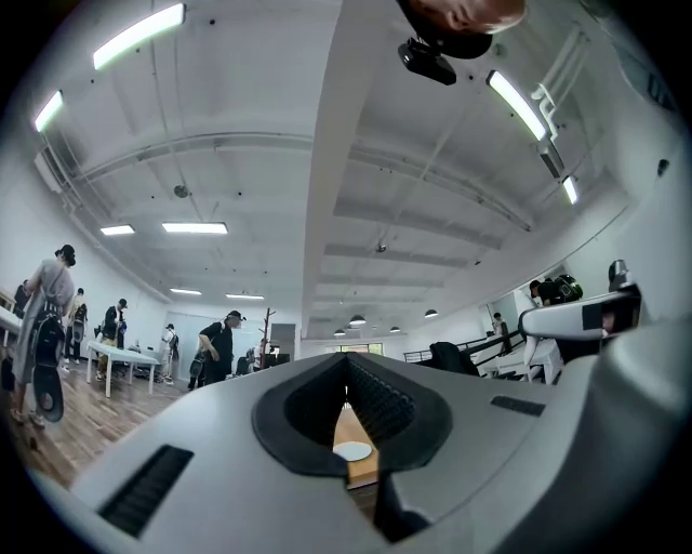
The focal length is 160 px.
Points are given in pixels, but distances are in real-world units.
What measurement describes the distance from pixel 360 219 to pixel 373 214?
0.308 metres

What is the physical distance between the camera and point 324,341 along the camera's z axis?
7.038 m

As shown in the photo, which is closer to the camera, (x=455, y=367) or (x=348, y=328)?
(x=455, y=367)

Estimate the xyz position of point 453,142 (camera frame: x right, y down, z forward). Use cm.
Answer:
(151.8, -189.2, 168.9)

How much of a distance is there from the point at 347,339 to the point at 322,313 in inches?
65.10

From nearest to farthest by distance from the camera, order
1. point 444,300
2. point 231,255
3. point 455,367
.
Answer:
point 455,367 → point 231,255 → point 444,300

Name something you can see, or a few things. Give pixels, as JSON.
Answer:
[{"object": "plate", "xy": [351, 451]}]

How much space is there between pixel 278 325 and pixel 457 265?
23.216 ft

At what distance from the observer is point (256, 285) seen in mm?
5686

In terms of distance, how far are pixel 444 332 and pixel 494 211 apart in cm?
561.6

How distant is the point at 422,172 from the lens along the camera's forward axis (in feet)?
6.829

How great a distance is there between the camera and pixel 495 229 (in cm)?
368.5

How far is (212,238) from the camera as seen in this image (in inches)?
131.42

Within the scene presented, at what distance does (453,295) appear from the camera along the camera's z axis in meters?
6.319

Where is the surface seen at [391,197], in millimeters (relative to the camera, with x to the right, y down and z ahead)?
(859, -1477, 2871)

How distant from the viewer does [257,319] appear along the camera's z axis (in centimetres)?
572.8

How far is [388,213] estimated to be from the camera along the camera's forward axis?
323.1 cm

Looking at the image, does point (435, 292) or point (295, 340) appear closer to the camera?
point (295, 340)
